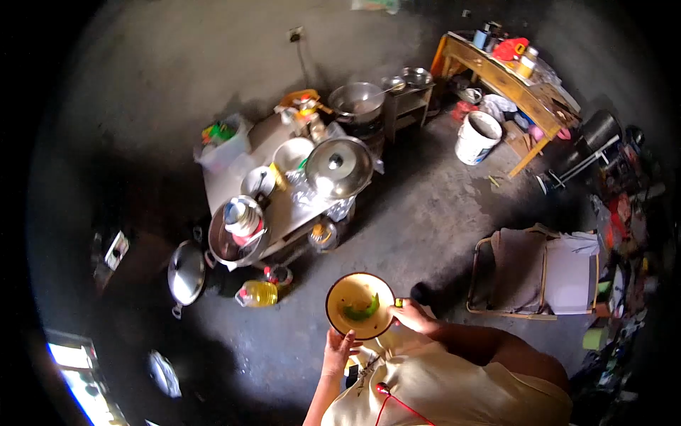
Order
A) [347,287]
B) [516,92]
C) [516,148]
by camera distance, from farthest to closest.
[516,148]
[516,92]
[347,287]

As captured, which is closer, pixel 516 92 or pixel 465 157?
pixel 516 92

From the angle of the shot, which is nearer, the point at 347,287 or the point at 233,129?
the point at 347,287

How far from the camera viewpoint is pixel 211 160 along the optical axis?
0.985 m

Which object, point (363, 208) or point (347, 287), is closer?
point (347, 287)

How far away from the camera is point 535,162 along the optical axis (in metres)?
1.624

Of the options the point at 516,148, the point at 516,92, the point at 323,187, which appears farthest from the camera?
the point at 516,148

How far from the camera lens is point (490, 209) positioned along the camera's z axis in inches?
59.42

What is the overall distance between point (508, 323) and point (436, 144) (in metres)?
1.489

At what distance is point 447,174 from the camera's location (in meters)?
1.642

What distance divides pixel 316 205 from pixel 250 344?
1153mm

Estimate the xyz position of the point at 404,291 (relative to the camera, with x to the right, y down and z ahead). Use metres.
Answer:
(0.301, 0.467, 1.316)

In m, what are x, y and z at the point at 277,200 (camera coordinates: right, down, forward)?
(-0.389, -0.087, 1.011)

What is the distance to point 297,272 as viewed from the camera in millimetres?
1362

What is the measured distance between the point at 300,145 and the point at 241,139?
359 mm

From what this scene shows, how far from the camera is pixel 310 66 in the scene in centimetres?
106.9

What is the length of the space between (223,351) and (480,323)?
6.073ft

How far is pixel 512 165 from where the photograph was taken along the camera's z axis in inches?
64.41

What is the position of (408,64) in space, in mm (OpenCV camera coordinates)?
(447, -1362, 1543)

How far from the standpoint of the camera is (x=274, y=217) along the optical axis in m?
1.003

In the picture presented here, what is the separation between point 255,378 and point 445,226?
1.838 m

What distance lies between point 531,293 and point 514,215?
0.795 meters

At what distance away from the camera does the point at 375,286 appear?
607mm
